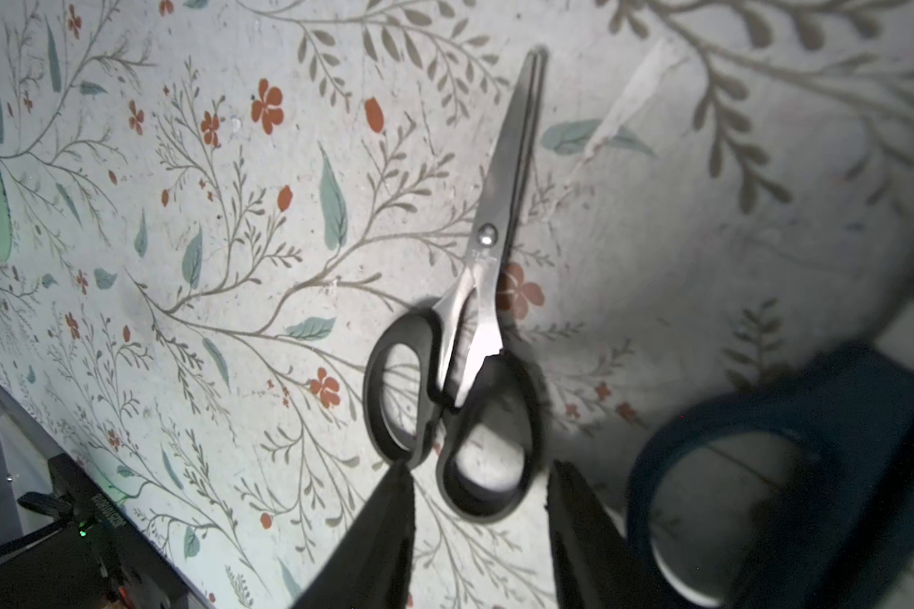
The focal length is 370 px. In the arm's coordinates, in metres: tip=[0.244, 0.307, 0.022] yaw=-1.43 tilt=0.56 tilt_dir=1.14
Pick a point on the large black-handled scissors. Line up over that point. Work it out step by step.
Large black-handled scissors: at (425, 329)
Going straight down, the gripper lands at: (509, 450)
Offset right in the image ≈ -0.024 m
Offset up in the image ≈ 0.032 m
Image right, in the arm's axes = (cos(yaw), sin(yaw)) = (cos(-1.43), sin(-1.43)) = (0.140, -0.990)
Image up, in the arm's axes = (-sin(yaw), cos(yaw)) = (0.990, 0.140)
Move = offset right × image right + offset up × image up = -0.024 × (0.140, -0.990) + 0.032 × (0.990, 0.140) = (0.028, 0.028) m
Target = tip + move = (0.244, 0.307) + (0.028, 0.028) = (0.272, 0.335) m
Distance to move = √(0.028² + 0.028²) = 0.040 m
Lined up already (within 0.02 m)? 0.040 ≥ 0.02, so no
